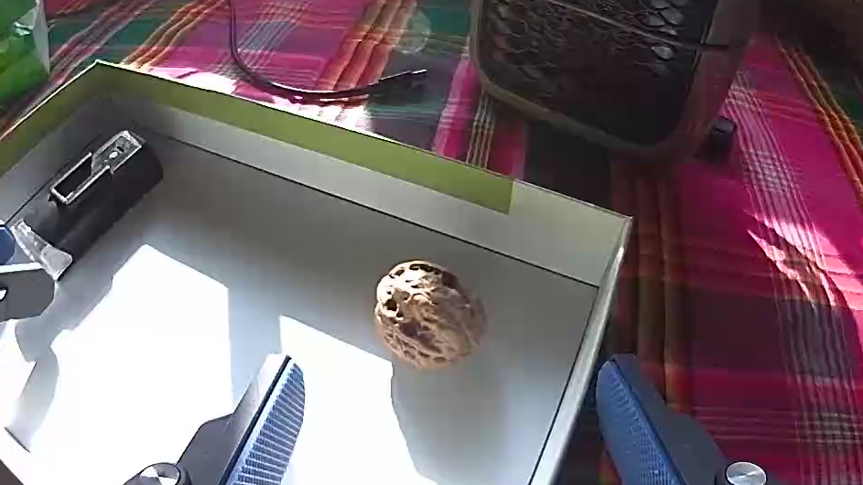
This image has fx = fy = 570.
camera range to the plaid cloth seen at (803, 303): 18.8 cm
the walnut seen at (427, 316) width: 3.2 cm
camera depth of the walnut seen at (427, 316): 15.3 cm
